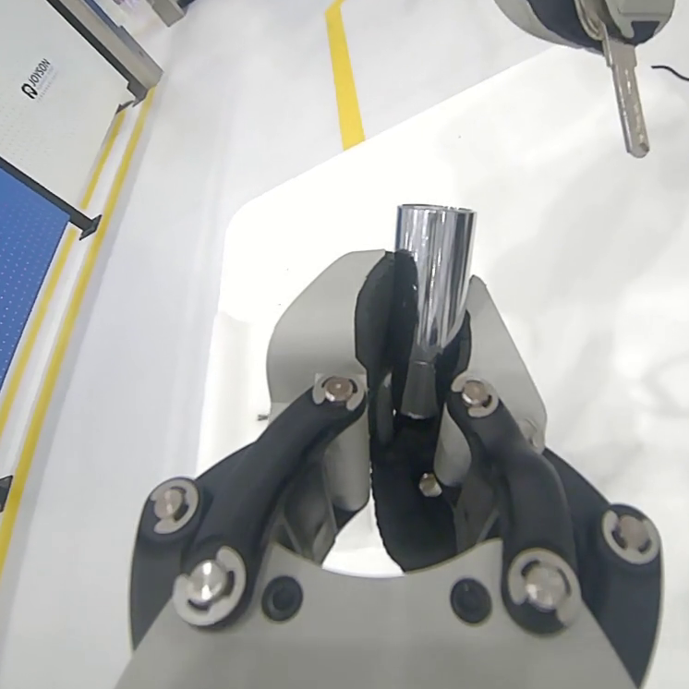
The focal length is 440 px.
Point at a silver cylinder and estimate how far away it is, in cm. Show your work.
Location: (432, 241)
Edges: (419, 418), (437, 206)
Span in the image = sqrt((437 - 419)**2 + (418 - 206)**2) = 213 px
True span ~ 5.0 cm
Distance = focal length * true span / span in the image = 440 * 5.0 / 213 = 10.3 cm
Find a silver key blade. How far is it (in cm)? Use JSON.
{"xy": [622, 55], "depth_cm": 12.6}
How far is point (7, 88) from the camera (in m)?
2.36
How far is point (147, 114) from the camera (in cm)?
323.7
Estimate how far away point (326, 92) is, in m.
2.12
